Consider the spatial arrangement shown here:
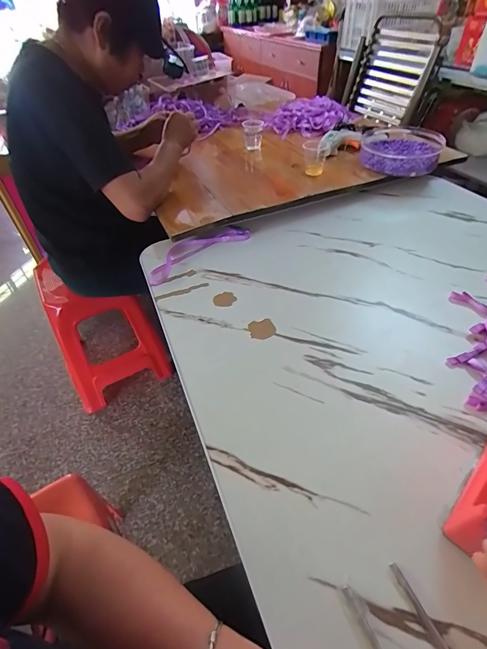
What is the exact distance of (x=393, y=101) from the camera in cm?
216.5

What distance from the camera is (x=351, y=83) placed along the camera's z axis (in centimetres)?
223.9

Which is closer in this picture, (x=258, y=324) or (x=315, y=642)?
(x=315, y=642)

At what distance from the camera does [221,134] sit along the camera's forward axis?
1306 mm

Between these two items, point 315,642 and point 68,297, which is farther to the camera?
point 68,297

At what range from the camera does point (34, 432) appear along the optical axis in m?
1.28

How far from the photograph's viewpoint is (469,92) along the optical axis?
6.171ft

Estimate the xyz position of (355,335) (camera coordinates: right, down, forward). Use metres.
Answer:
(0.173, 0.017, 0.528)

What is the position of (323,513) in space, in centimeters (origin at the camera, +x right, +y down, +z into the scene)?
(8.4, 19.8, 35.8)

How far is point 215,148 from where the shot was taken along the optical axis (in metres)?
1.31

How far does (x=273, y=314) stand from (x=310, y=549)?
1.115 ft

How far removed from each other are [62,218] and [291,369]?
771 mm

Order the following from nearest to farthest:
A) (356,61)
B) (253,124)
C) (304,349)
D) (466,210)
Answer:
(304,349) < (466,210) < (253,124) < (356,61)

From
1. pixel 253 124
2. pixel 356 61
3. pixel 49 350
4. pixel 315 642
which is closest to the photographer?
pixel 315 642

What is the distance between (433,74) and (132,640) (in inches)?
93.18

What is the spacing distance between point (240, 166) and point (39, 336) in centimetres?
128.8

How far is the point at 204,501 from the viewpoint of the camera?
106.9 cm

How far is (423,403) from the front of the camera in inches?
17.49

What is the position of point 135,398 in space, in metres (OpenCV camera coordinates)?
(-0.433, 0.295, 1.374)

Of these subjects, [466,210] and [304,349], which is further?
[466,210]

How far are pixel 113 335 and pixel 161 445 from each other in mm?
672

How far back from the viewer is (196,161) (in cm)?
99.1

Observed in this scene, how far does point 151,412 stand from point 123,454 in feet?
0.59
